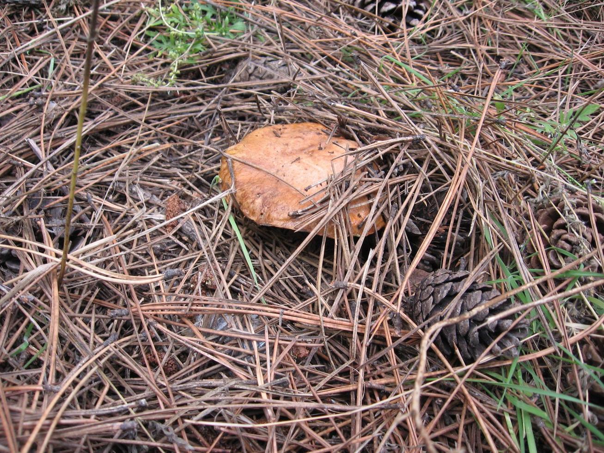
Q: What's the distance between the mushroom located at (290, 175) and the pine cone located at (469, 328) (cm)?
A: 13.1 cm
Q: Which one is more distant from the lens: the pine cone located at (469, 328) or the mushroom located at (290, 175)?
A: The mushroom
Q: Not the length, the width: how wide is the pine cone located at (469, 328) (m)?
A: 0.040 m
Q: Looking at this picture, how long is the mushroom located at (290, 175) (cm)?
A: 10.3 cm
